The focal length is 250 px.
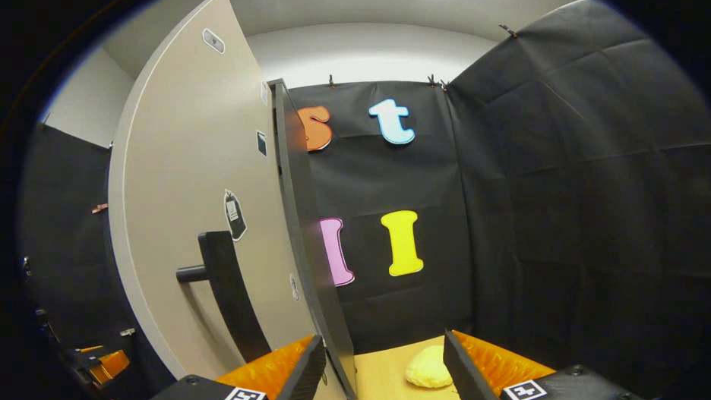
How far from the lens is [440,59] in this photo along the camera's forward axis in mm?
1087

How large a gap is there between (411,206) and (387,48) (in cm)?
98.5

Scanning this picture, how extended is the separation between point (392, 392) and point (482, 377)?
62.8 centimetres

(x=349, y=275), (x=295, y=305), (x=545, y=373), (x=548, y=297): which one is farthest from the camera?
(x=349, y=275)

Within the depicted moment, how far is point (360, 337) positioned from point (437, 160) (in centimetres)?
87.4

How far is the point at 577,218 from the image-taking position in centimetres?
42.1

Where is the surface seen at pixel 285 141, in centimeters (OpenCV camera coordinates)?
(-12.1, -11.6, 40.0)

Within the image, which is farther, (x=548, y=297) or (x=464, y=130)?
(x=464, y=130)

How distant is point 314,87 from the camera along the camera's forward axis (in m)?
0.950

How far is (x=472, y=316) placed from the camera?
0.863 metres

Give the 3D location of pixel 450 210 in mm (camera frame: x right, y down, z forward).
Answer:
(375, 42, 921)

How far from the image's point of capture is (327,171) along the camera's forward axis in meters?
0.903

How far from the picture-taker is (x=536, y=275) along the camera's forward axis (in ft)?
1.823

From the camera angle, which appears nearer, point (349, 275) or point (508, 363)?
point (508, 363)

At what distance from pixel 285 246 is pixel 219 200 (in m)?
0.184

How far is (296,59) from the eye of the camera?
1.012m

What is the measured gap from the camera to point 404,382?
485 millimetres
